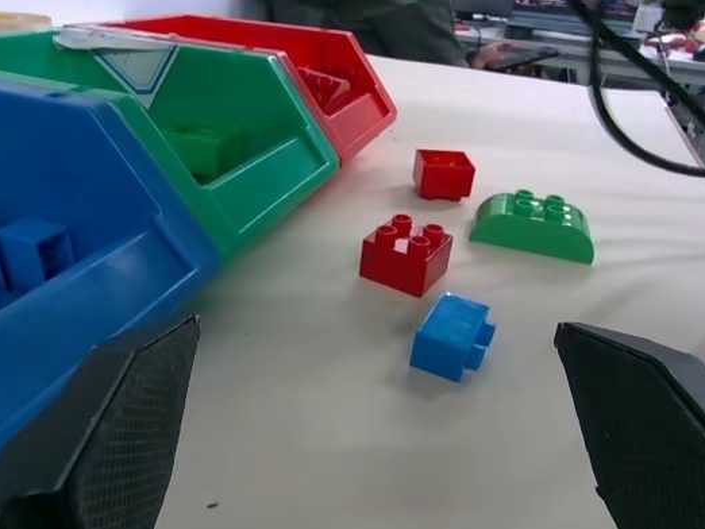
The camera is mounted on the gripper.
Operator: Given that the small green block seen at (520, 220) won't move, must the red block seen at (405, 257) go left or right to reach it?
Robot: right
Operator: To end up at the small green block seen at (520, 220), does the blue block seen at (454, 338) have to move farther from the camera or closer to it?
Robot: farther
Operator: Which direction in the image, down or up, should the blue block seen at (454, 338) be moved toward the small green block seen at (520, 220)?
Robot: up
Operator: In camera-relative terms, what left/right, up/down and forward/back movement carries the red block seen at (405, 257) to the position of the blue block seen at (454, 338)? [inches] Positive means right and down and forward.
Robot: [+0.4, +1.2, -1.7]
